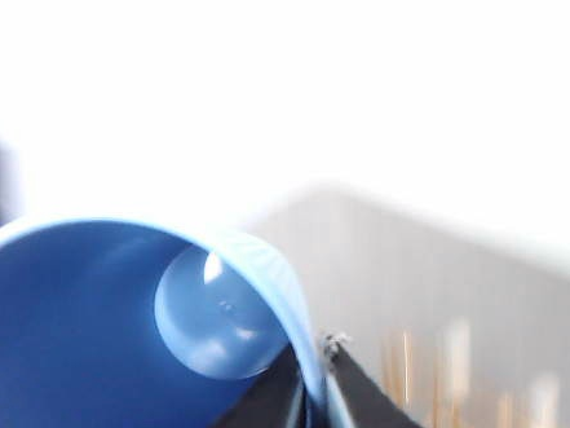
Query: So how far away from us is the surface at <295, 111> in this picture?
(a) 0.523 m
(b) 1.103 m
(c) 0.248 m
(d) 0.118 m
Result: (b)
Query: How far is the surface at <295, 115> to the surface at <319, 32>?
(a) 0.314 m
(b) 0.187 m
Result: (b)
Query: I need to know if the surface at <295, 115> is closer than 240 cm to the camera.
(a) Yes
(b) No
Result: (a)
